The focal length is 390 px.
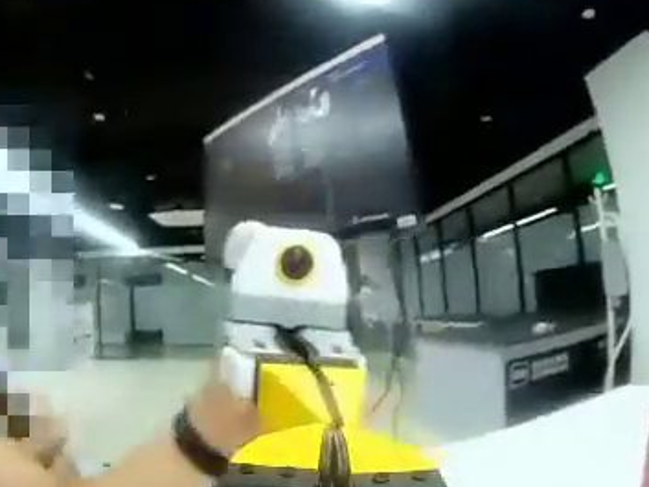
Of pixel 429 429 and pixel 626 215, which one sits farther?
pixel 429 429

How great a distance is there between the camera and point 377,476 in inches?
2.82

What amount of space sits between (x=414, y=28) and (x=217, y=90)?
4.485 ft

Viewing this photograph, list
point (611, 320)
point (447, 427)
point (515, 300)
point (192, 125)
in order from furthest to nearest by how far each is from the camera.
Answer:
1. point (515, 300)
2. point (192, 125)
3. point (447, 427)
4. point (611, 320)

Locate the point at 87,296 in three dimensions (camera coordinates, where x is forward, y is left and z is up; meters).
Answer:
(4.467, 3.173, -0.711)

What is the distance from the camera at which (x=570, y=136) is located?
2968 millimetres

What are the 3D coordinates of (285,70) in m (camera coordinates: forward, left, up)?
(2.325, 0.253, 1.115)

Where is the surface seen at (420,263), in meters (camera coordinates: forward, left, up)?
(5.481, -1.376, -0.295)

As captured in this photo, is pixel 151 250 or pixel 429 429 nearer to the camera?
pixel 429 429

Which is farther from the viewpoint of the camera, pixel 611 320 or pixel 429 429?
pixel 429 429

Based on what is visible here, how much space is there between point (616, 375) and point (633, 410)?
6.298ft

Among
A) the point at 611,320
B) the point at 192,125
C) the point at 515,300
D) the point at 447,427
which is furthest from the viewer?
the point at 515,300

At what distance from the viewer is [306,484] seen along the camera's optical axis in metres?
0.07

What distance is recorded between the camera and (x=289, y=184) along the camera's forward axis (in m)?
0.73

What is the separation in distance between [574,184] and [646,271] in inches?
62.92

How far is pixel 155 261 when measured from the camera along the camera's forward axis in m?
4.71

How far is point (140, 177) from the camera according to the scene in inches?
141.85

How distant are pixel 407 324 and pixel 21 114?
5.11 metres

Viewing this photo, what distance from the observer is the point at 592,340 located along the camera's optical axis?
1.99 m

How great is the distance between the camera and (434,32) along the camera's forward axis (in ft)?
6.53

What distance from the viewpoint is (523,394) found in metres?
1.88

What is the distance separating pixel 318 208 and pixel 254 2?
165.4 centimetres

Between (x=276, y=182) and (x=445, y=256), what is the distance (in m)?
4.80
